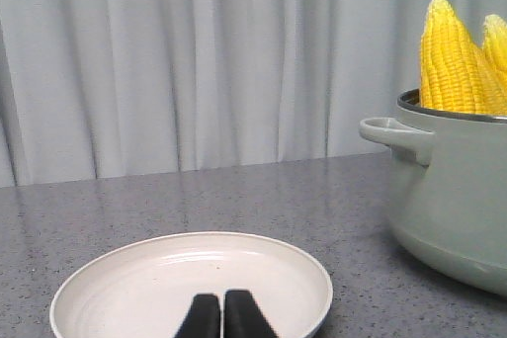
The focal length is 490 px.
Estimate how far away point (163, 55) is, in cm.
72.0
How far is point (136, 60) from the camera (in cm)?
70.6
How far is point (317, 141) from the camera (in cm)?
79.3
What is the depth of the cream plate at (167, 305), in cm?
33.1
